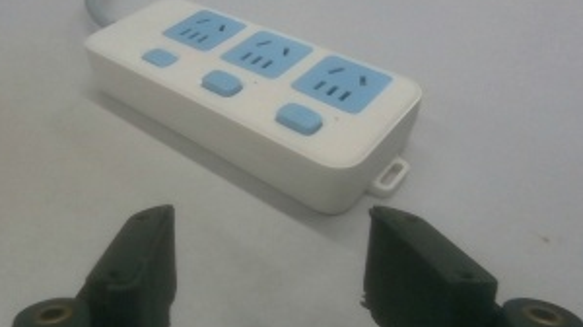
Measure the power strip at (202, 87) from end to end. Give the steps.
True size ≈ 16.8 cm
Edge pixels: (86, 46), (401, 158)
Size in pixels = √((401 - 86)² + (158 - 46)²) = 334 px
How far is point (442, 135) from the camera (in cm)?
20.8
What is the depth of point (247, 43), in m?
0.213
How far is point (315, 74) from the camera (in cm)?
19.2
